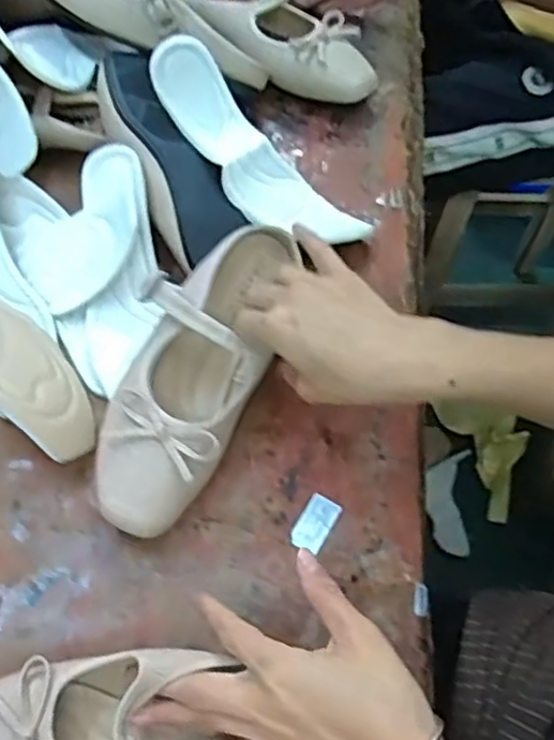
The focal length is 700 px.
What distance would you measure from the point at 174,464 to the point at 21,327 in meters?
0.174

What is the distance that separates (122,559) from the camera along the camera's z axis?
1.517 feet

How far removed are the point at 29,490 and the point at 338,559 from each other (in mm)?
218

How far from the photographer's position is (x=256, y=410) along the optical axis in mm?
515

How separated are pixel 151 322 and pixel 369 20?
41.9cm

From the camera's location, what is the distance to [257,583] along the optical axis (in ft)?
1.482

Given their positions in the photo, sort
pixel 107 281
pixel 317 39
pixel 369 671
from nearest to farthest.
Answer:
1. pixel 369 671
2. pixel 107 281
3. pixel 317 39

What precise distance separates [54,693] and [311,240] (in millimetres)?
327

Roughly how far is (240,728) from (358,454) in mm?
205

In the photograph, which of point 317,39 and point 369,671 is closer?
point 369,671

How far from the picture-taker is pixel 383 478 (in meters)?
0.497

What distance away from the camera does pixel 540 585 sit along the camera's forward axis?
3.875ft

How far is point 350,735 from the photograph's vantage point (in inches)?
13.50

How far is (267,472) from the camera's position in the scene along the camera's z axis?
0.494m

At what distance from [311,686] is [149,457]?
172 millimetres

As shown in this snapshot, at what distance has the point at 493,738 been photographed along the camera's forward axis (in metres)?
0.467

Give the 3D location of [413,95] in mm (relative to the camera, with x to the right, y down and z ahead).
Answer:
(130, -265, 715)

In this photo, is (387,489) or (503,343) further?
(387,489)

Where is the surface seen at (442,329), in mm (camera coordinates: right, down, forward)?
(96, -23, 430)

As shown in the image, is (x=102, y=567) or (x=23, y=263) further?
(x=23, y=263)

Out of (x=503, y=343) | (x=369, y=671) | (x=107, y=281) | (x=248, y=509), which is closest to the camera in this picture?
(x=369, y=671)

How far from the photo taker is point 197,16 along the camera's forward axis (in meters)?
0.624

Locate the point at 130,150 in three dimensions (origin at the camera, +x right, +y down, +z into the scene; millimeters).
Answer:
(-119, -175, 565)
